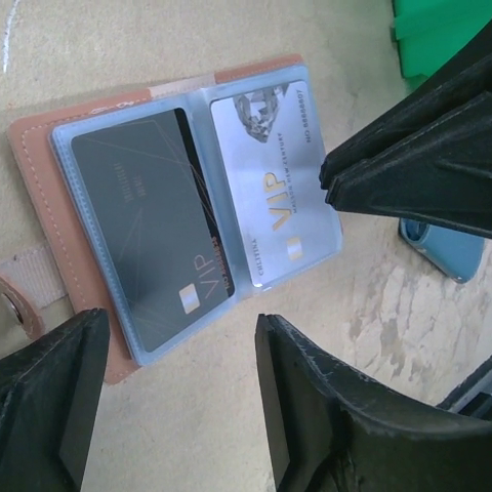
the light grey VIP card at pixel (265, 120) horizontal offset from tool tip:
4 cm to the right.
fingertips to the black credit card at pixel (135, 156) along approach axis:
6 cm.
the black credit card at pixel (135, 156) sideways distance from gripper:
2 cm to the left.
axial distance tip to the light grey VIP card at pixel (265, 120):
9 cm.
